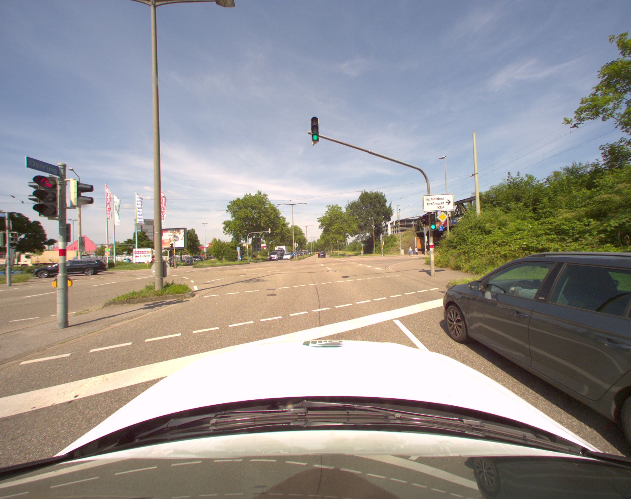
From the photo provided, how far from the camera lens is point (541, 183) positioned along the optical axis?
55.2ft

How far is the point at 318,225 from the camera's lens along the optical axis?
6017 cm

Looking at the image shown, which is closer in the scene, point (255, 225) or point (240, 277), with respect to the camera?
point (240, 277)

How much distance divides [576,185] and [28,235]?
66020 millimetres

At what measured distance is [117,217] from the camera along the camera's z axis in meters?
40.2

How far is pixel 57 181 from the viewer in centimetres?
509

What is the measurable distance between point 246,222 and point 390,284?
1652 inches

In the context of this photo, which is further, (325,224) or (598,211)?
(325,224)

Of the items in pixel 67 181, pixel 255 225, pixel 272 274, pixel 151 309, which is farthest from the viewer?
pixel 255 225

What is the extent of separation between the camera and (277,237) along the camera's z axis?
75.5m

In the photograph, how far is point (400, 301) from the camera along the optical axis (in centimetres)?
688

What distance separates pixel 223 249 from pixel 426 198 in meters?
46.8

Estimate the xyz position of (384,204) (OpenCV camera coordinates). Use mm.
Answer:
(18620, -12071, 65225)

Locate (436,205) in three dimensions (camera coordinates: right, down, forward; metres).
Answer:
(6.03, -2.18, 12.03)

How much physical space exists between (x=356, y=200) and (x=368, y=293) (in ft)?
196

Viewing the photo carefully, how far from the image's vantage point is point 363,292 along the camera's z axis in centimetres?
837

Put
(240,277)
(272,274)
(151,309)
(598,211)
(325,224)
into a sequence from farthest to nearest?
(325,224) → (272,274) → (240,277) → (598,211) → (151,309)

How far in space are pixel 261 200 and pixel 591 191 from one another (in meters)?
43.3

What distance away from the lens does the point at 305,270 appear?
18402 mm

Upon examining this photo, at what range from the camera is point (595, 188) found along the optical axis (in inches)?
453

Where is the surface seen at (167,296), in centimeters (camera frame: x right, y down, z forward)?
(-483, 150, 804)

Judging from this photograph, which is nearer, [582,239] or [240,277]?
[582,239]

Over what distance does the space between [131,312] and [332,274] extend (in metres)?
9.93
